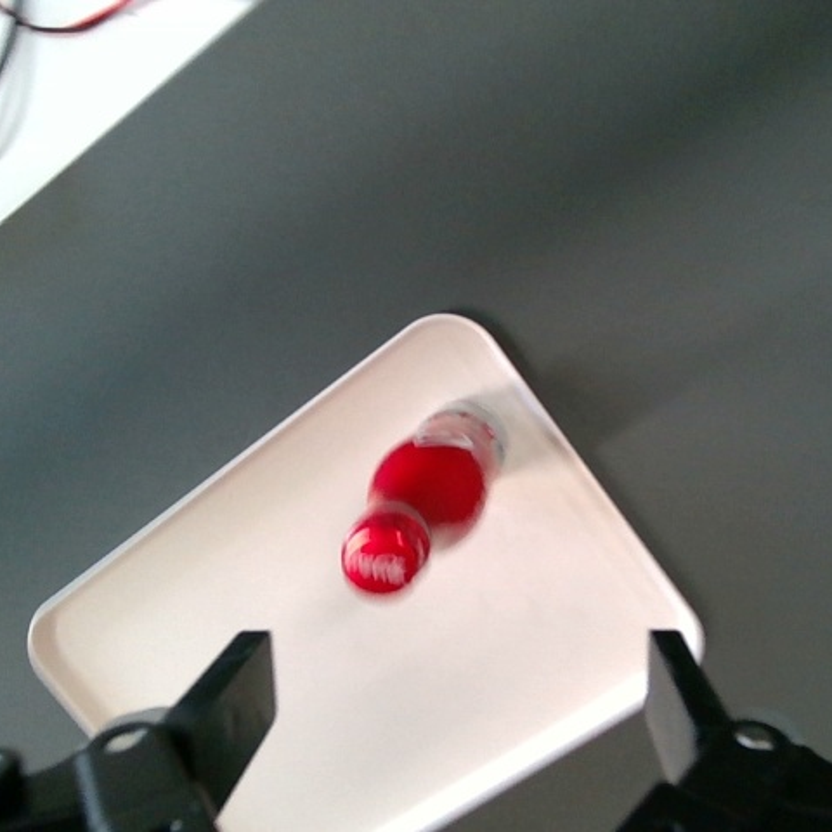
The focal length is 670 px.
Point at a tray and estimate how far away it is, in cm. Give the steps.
Pixel: (430, 694)
Opposite edges: (231, 461), (487, 798)
Span in the image = √((487 − 231)² + (798 − 461)²) = 423 px
True span ≈ 26.4 cm
Depth = focal length × true span / span in the image = 670 × 26.4 / 423 = 41.8 cm
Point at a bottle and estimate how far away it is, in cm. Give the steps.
Pixel: (427, 493)
Opposite edges: (385, 458), (457, 538)
Span in the image = √((457 − 385)² + (538 − 458)²) = 108 px
True span ≈ 4.5 cm
Depth = focal length × true span / span in the image = 670 × 4.5 / 108 = 27.9 cm
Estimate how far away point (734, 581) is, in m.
0.390
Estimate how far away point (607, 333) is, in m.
0.371
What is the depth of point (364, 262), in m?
0.374
